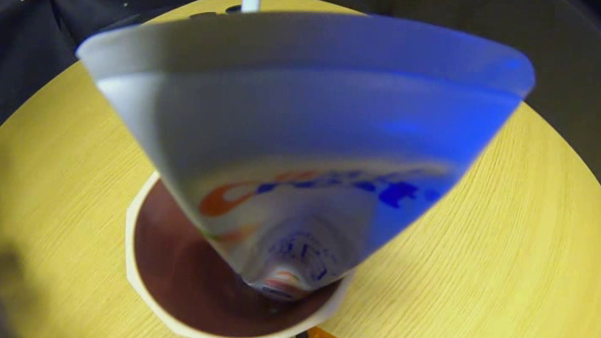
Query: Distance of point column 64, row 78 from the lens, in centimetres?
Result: approximately 40.4 centimetres
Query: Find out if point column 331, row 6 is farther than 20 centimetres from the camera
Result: yes
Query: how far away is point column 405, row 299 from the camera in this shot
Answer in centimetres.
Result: approximately 16.3 centimetres
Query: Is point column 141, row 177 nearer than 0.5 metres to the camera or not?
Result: yes
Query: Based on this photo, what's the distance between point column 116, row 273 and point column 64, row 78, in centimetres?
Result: approximately 53.9 centimetres
